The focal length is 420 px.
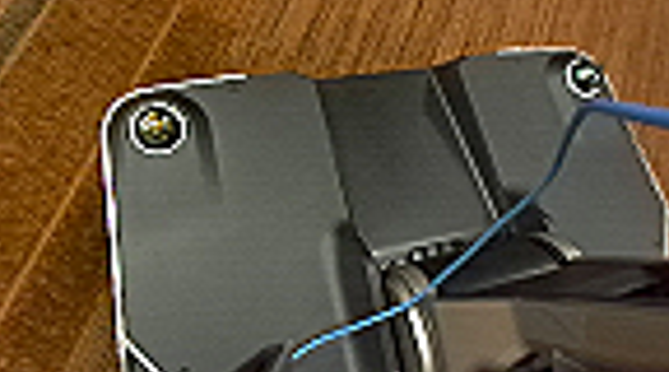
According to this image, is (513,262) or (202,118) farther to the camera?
(202,118)

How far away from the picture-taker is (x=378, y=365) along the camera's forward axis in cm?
38.4

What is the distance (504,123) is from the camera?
0.53 metres

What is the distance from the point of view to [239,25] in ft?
2.57

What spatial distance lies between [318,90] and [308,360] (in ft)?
1.03

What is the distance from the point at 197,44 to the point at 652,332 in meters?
0.77

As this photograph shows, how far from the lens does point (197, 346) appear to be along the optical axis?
15.53 inches

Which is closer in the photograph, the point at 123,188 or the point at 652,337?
the point at 652,337

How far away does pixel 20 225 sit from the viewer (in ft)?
2.10

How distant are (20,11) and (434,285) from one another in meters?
0.77

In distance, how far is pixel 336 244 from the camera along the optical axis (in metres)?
0.43

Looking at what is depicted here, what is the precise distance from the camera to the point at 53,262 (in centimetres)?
64.1

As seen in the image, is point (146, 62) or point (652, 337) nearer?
point (652, 337)

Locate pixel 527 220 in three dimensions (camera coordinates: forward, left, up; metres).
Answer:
(0.495, -0.230, -0.042)

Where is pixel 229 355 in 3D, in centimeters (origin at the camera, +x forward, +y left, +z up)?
(39.5, 9.6, -15.7)

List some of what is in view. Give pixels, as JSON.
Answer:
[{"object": "thin blue cable", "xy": [448, 272]}]

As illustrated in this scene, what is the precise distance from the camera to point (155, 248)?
0.41m

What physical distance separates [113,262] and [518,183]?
1.478ft
